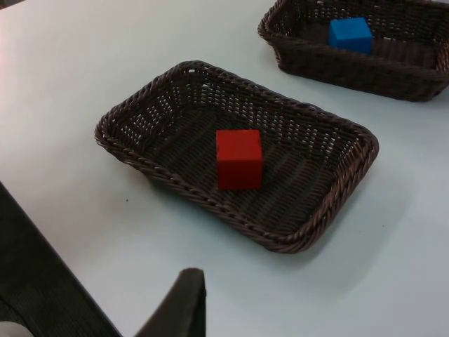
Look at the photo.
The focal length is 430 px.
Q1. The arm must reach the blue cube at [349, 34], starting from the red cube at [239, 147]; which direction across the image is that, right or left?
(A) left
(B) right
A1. B

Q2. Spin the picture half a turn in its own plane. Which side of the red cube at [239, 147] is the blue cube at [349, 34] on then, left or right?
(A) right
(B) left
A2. B

